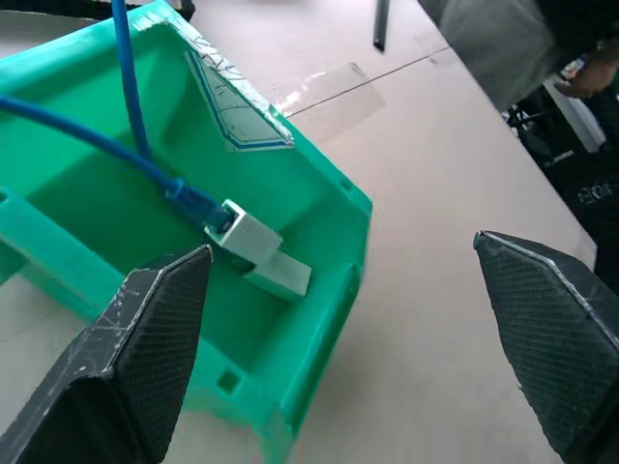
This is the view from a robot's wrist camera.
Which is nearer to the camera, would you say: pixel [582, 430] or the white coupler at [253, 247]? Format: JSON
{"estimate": "pixel [582, 430]"}

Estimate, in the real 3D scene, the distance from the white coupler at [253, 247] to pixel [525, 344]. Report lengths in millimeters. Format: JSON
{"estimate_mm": 148}

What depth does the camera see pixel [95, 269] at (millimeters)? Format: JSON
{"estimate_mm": 120}

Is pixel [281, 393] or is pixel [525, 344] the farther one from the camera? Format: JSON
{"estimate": "pixel [281, 393]"}

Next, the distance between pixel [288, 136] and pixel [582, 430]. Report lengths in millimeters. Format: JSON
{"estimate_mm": 157}

